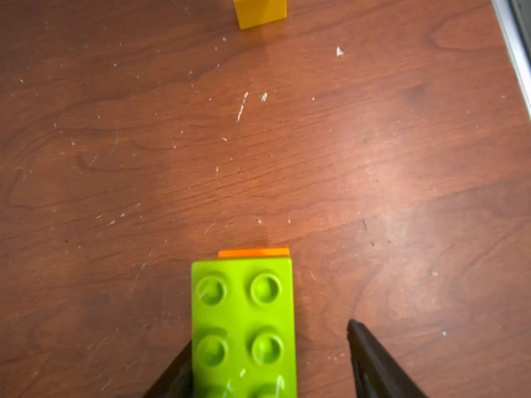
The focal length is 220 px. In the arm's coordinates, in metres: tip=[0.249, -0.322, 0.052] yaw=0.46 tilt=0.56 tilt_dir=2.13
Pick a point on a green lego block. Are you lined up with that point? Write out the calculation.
Green lego block: at (243, 335)
Spot straight below the gripper: (284, 331)
Error right in the image: about -0.011 m
Error up in the image: about 0.011 m
Image right, in the arm's axes = (cos(yaw), sin(yaw)) = (cos(0.46), sin(0.46)) = (0.896, 0.444)
Image up, in the arm's axes = (-sin(yaw), cos(yaw)) = (-0.444, 0.896)
Move = error right * image right + error up * image up = -0.011 * (0.896, 0.444) + 0.011 * (-0.444, 0.896) = (-0.015, 0.005) m
Goal = tip + move = (0.249, -0.322) + (-0.015, 0.005) = (0.234, -0.317) m
Length of the move = sqrt((-0.015)^2 + 0.005^2) = 0.016 m
Lined up (within 0.02 m)? 0.016 < 0.02, so yes
